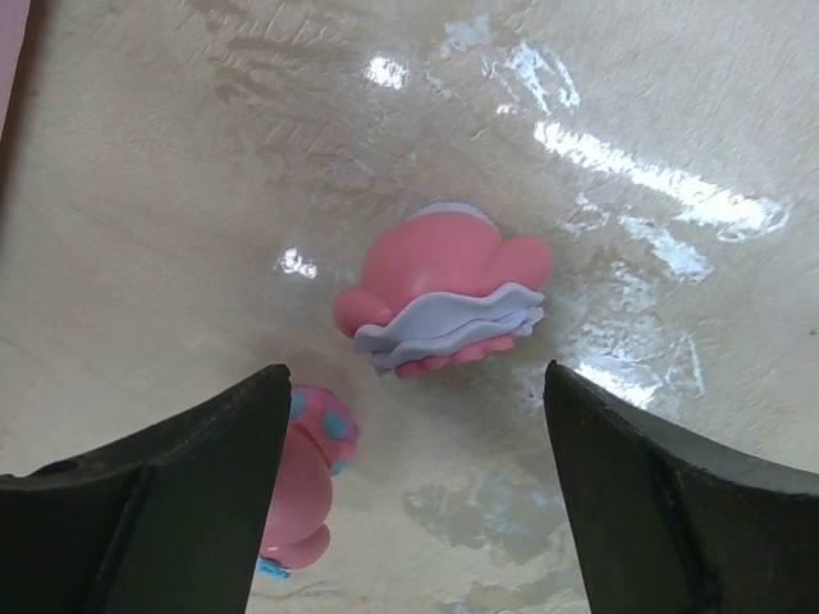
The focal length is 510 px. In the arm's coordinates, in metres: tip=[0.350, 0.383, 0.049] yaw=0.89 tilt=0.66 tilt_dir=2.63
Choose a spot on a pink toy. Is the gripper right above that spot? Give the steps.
Pink toy: pixel (448, 293)
Where the gripper would land: (427, 344)
Offset right in the image ~ 0.012 m
Offset up in the image ~ 0.030 m
Image right, in the arm's axes = (cos(yaw), sin(yaw)) = (cos(0.89), sin(0.89)) = (0.629, 0.777)
Image up, in the arm's axes = (-sin(yaw), cos(yaw)) = (-0.777, 0.629)
Move = offset right * image right + offset up * image up = 0.012 * (0.629, 0.777) + 0.030 * (-0.777, 0.629) = (-0.016, 0.028) m
Goal = tip + move = (0.350, 0.383) + (-0.016, 0.028) = (0.334, 0.411) m
Distance to move = sqrt((-0.016)**2 + 0.028**2) = 0.032 m
Lined up (within 0.02 m)? 0.032 >= 0.02, so no
